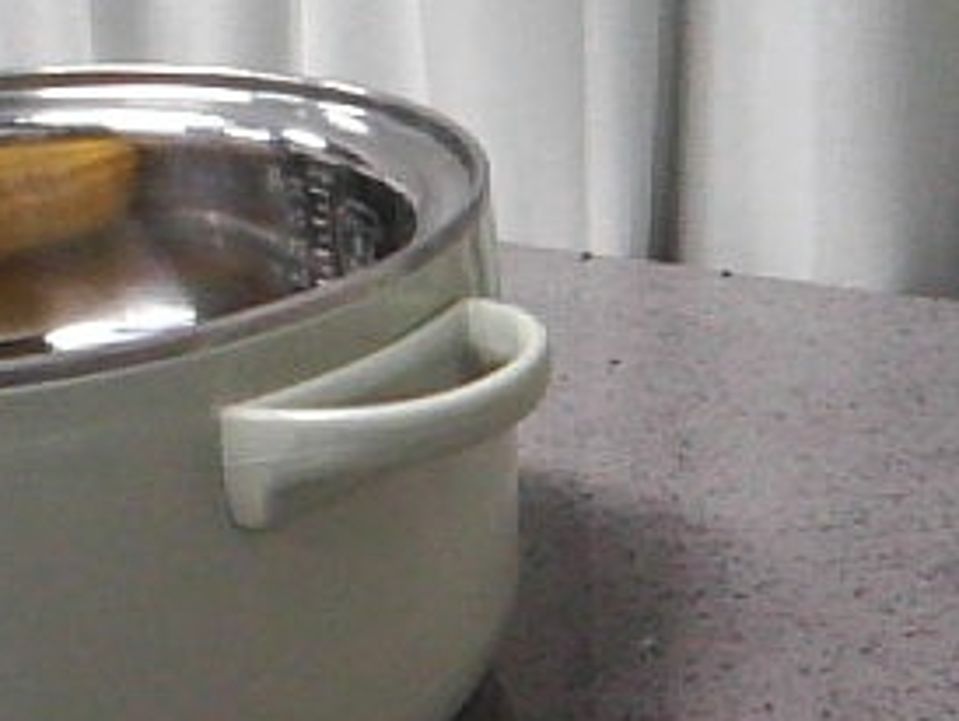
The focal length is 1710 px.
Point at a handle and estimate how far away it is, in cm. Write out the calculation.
Location: (327, 428)
Endpoints: (227, 476), (545, 339)
Span in the image = √((545 − 227)² + (476 − 339)²) = 346 px
True span ≈ 6.5 cm
Depth = focal length × true span ÷ span in the image = 1710 × 6.5 ÷ 346 = 32.1 cm
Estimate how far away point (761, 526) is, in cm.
52.1
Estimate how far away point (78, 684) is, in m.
0.322
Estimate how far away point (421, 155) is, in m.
0.422
